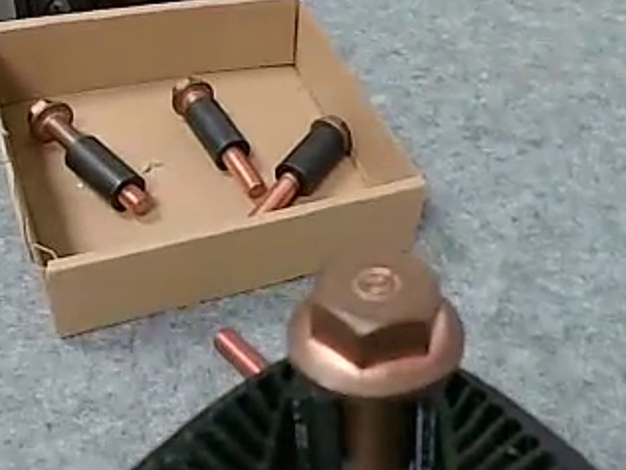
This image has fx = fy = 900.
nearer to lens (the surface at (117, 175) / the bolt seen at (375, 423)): bolt seen at (375, 423)
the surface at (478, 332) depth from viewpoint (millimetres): 380
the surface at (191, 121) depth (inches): 16.4
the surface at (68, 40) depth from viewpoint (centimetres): 42.0
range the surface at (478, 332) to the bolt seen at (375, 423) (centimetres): 27.0
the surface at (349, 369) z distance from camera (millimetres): 113
